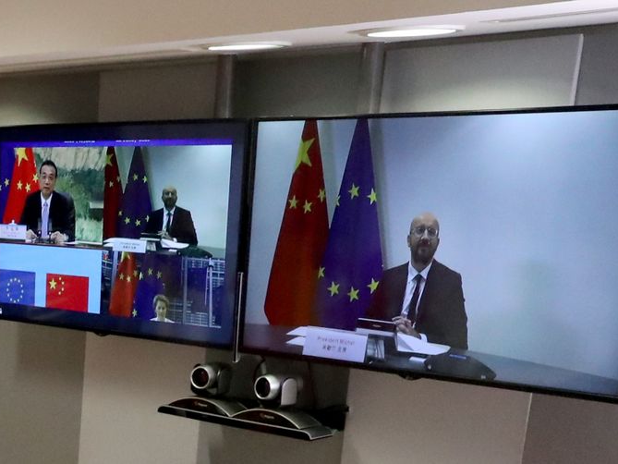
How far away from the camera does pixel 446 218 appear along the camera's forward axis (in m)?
2.04

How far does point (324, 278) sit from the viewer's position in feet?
7.43

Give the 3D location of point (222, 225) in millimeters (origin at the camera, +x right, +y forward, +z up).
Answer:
(-308, 2465, 21)

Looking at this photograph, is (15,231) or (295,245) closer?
(295,245)

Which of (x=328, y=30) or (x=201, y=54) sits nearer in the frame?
(x=328, y=30)

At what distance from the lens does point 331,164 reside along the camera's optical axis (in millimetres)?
2255

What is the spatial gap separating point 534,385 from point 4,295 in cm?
217

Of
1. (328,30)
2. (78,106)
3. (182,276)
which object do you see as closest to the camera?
(328,30)

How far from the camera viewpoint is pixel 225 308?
2.45 meters

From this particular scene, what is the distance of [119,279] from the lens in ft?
8.79

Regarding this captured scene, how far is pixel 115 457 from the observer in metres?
3.09

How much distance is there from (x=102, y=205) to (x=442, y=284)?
1.41 meters

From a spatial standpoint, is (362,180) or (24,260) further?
(24,260)

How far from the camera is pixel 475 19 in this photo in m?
1.89

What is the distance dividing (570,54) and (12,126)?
223 centimetres

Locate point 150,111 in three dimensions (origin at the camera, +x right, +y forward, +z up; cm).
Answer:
(-68, 298, 52)

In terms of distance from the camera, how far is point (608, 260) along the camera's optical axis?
1805 mm

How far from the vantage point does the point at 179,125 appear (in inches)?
100

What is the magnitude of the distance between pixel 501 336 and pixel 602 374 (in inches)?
11.1

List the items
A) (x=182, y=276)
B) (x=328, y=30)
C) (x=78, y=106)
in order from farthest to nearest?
(x=78, y=106)
(x=182, y=276)
(x=328, y=30)

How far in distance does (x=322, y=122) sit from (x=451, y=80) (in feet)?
1.44

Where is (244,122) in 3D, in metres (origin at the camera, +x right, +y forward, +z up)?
(-0.22, 2.41, 0.38)

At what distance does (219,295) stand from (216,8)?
970 millimetres
